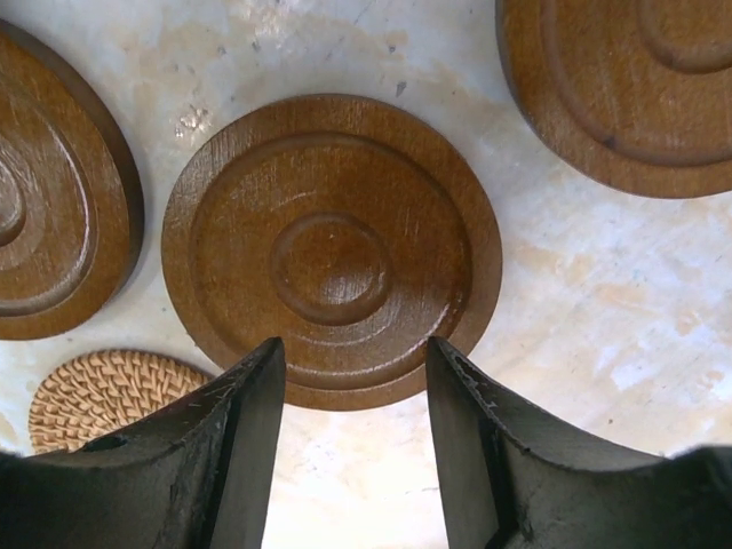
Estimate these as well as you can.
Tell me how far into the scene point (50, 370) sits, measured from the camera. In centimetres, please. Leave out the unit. 19.9
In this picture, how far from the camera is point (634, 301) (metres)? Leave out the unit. 0.171
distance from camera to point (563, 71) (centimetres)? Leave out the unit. 13.2
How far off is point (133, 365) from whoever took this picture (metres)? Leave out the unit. 0.189
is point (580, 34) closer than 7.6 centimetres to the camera no
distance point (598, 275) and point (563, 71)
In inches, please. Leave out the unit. 2.8
